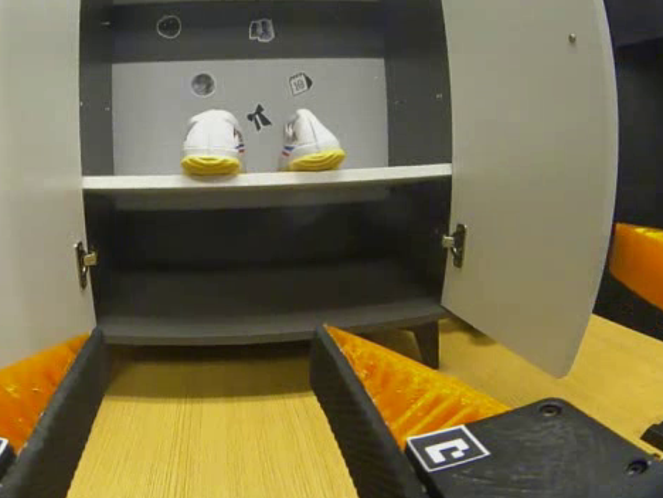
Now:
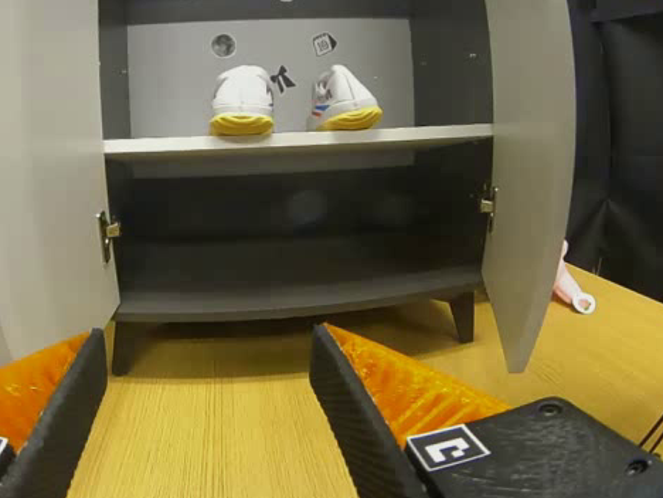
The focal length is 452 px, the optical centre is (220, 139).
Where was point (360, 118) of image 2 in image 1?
[322, 160]
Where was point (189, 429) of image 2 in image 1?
[158, 446]
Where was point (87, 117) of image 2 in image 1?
[65, 154]
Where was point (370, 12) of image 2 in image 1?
[346, 52]
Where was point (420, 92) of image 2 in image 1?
[392, 131]
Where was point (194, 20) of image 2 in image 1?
[176, 59]
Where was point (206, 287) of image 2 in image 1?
[179, 314]
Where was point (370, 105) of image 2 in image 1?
[332, 148]
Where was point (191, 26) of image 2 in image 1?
[173, 65]
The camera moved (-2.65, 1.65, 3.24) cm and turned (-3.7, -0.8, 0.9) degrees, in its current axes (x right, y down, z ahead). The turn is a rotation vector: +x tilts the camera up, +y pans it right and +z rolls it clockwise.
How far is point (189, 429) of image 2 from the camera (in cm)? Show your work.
Match in image 1: (158, 446)
Lens distortion: too large to triangulate
Estimated depth ≈ 43.1 cm
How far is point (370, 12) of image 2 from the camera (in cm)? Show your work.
Match in image 1: (346, 52)
Lens distortion: too large to triangulate
Estimated depth ≈ 70.3 cm
